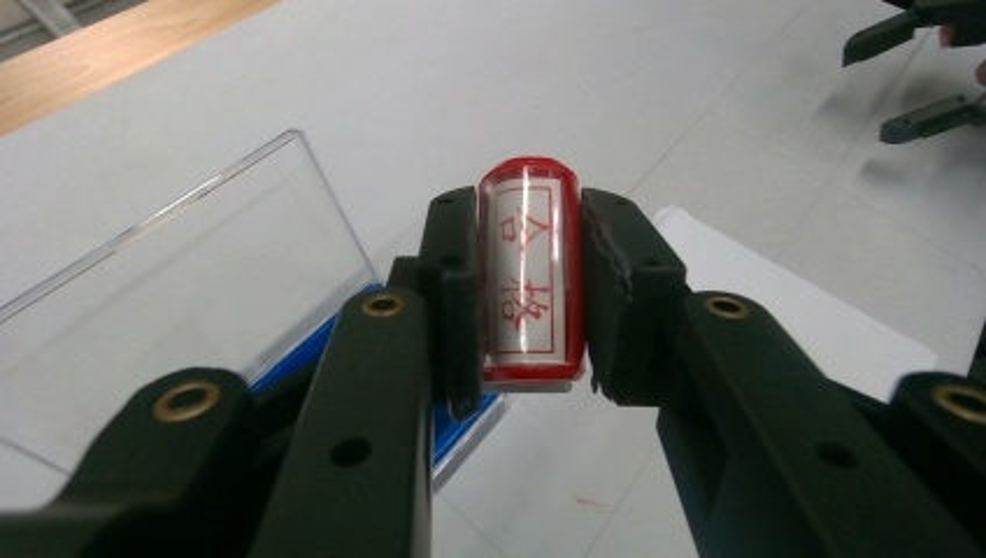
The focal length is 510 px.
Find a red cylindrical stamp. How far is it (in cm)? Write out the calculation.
Pixel: (529, 189)
Edges: (527, 158), (535, 381)
Span in pixels = √((535 - 527)² + (381 - 158)²) = 223 px
Actual span ≈ 4.7 cm
Distance = focal length · actual span / span in pixels = 510 · 4.7 / 223 = 10.7 cm
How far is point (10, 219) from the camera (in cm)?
26.7
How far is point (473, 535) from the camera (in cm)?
21.0
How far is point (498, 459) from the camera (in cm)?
22.7
